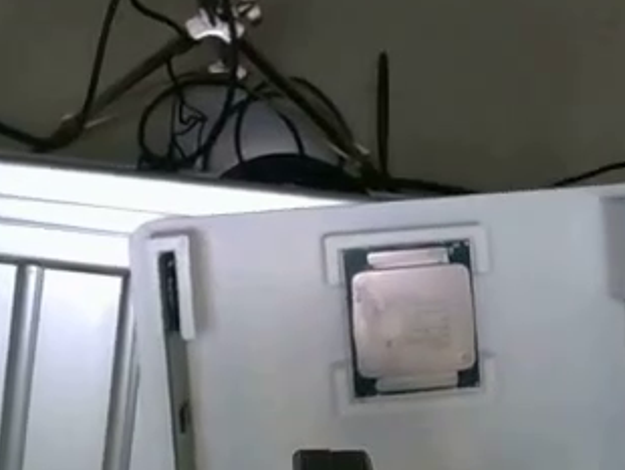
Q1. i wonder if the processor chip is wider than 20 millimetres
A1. Yes.

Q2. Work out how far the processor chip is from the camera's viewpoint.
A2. 276 millimetres.

